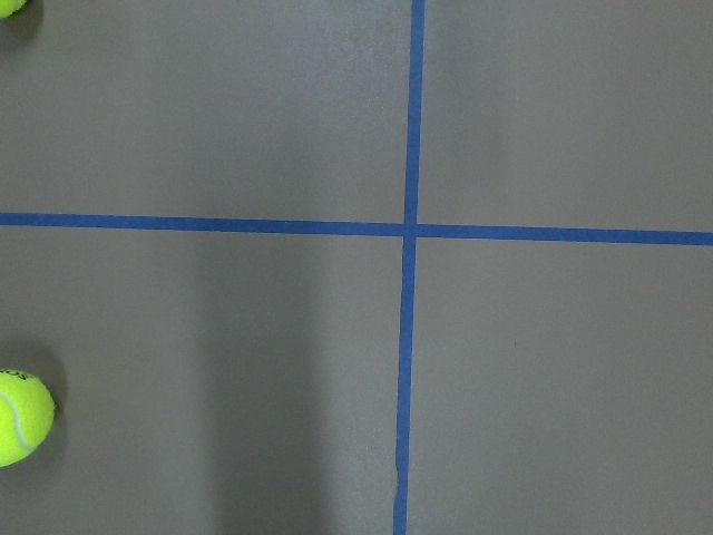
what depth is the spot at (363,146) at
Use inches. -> It's about 15.7 inches away.
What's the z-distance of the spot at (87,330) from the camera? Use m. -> That's 0.404 meters.
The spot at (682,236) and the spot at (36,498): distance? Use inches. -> Straight line: 21.4 inches.
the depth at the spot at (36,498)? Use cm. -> 40.5 centimeters, roughly.
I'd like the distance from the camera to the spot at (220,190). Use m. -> About 0.402 meters from the camera.
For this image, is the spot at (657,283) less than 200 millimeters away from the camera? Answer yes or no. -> no
